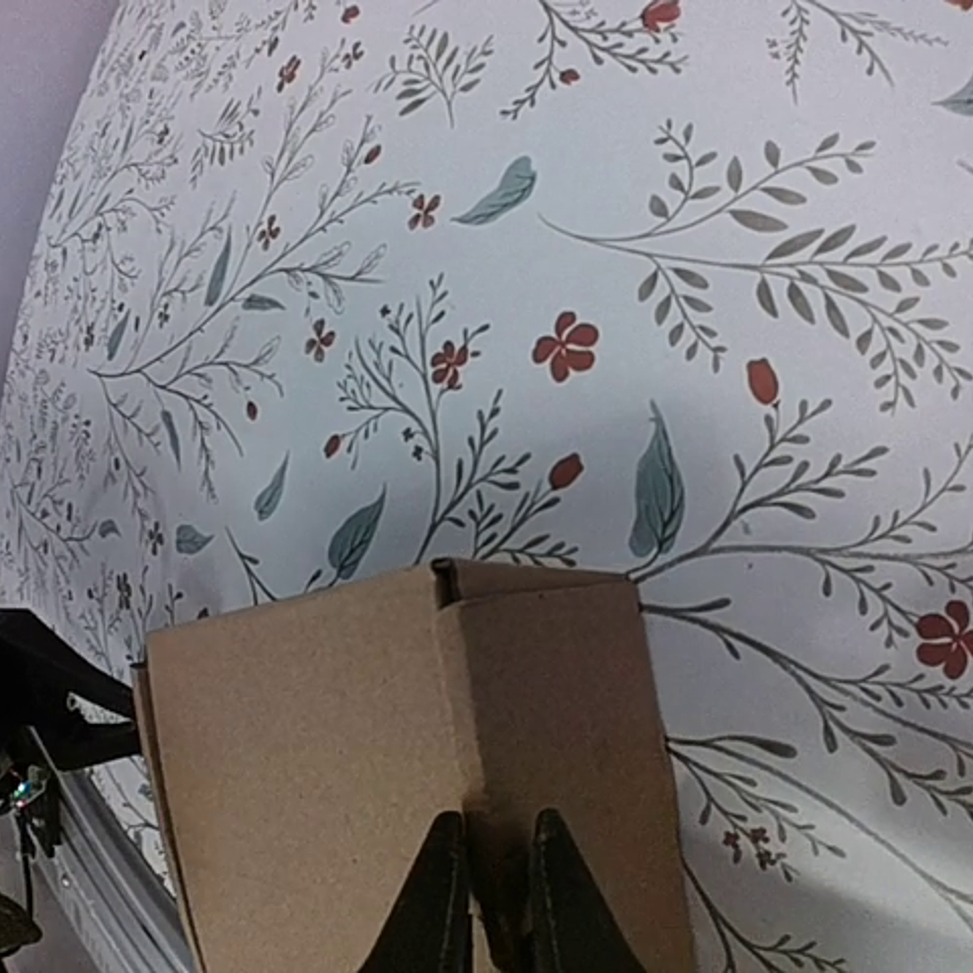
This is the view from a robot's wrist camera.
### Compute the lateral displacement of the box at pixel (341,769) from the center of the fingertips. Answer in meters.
left 0.026m

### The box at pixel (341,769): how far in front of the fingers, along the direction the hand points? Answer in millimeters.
about 15mm

